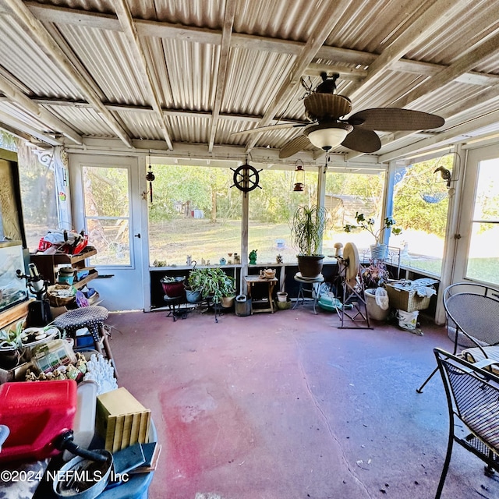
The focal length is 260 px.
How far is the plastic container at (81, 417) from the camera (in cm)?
112.1
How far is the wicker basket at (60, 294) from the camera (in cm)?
252.1
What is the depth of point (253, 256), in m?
4.46
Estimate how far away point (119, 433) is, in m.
1.09
